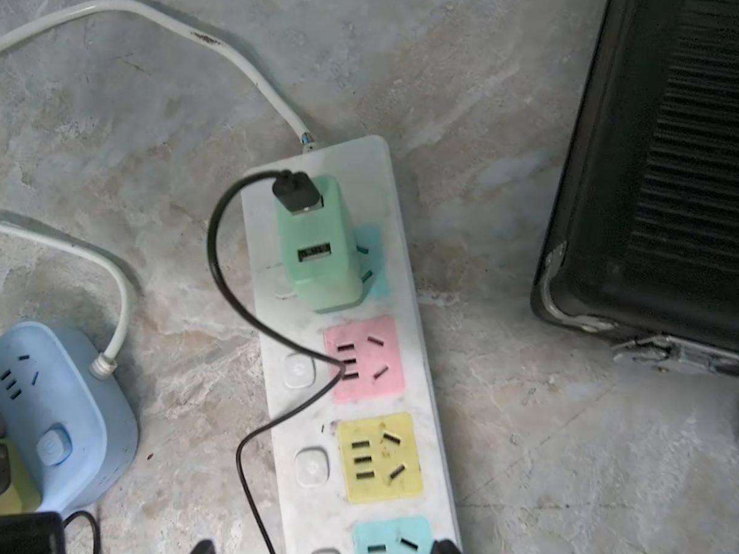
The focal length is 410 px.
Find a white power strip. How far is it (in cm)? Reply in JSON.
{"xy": [364, 514], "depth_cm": 18.2}
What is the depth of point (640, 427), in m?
0.19
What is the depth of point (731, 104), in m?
0.15
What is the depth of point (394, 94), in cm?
23.6
